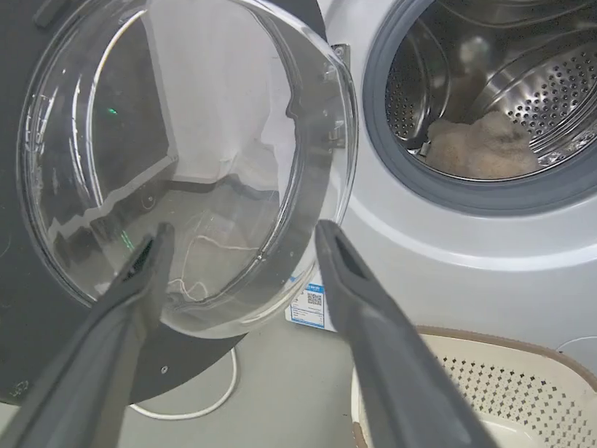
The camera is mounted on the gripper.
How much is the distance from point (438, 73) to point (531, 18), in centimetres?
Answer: 18.1
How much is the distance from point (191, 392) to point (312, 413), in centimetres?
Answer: 22.7
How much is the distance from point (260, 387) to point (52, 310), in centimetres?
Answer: 51.0
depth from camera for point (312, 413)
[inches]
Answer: 24.6
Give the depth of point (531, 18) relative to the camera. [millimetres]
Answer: 687
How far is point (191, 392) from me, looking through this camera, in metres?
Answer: 0.658
